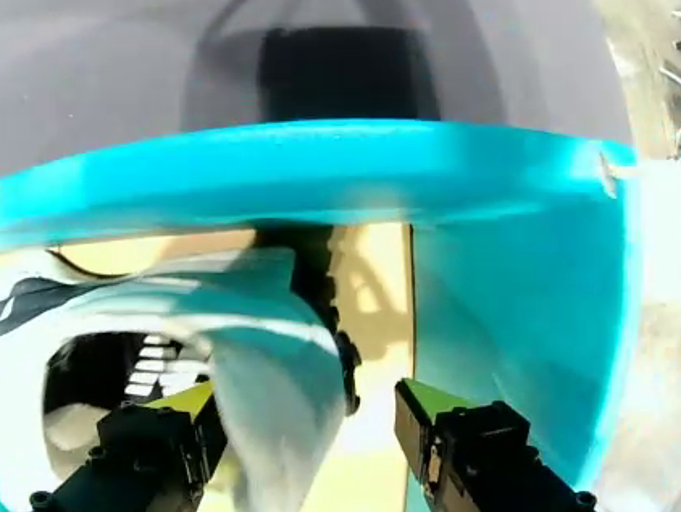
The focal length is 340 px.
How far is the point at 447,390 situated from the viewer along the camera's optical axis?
145 millimetres

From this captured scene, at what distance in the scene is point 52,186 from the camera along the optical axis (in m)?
0.038

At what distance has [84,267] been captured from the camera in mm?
162

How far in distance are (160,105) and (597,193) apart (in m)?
0.205

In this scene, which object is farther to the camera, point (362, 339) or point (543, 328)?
point (362, 339)

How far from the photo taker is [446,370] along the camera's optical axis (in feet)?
0.482

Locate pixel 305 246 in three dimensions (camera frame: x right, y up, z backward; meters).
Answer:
(-0.018, 0.005, -0.177)

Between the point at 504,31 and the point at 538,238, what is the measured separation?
0.201 meters

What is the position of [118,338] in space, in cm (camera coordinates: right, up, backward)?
(-9.7, -3.7, -12.4)

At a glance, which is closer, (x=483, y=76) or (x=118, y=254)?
(x=118, y=254)

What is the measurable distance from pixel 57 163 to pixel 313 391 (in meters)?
0.078

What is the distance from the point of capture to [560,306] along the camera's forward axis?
0.071 metres

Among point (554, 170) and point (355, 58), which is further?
point (355, 58)

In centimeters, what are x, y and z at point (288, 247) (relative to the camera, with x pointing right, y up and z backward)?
(-2.7, 0.4, -17.4)

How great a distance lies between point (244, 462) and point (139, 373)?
9.5 centimetres

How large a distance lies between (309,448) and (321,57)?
0.190 meters

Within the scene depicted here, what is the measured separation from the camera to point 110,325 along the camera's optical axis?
3.01 inches

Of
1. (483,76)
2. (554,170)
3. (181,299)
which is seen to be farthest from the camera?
(483,76)

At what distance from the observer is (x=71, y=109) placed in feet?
0.508

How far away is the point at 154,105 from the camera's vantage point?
0.163m

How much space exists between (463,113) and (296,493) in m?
0.205

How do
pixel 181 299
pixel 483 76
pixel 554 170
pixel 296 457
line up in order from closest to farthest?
pixel 554 170
pixel 296 457
pixel 181 299
pixel 483 76

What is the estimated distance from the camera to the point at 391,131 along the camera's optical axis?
4.3 cm
